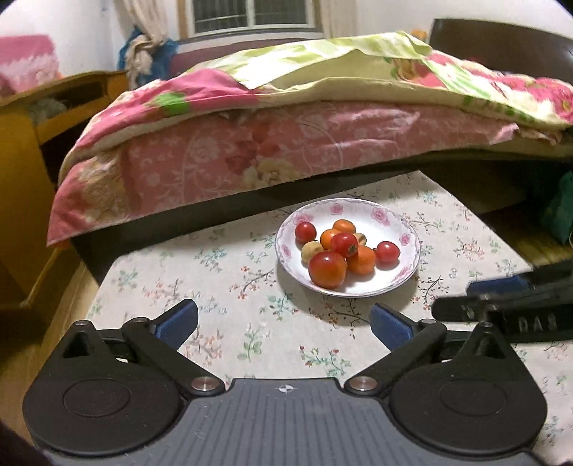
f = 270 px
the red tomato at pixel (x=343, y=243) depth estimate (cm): 29.1
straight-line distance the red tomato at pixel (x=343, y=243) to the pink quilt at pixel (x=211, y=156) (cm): 22.0
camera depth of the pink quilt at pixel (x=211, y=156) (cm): 36.0
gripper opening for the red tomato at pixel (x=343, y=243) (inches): 1.1
